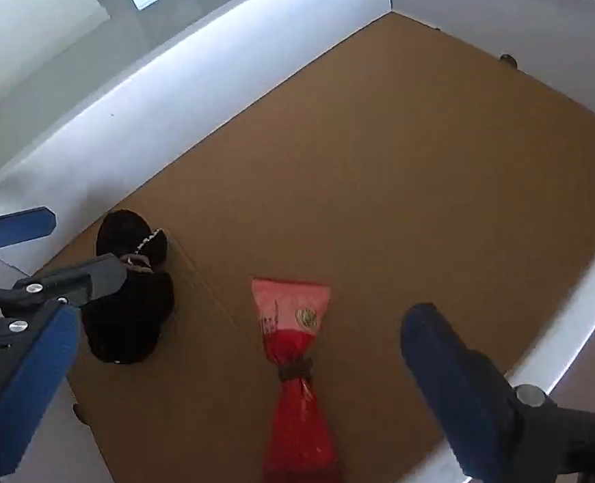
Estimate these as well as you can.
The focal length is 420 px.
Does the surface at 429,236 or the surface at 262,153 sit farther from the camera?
The surface at 262,153.

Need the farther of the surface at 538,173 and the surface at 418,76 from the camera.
The surface at 418,76.

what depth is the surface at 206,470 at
8.3 inches.

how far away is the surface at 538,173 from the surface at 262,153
8.2 inches.

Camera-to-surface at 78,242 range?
12.3 inches.

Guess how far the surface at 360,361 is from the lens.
9.0 inches.

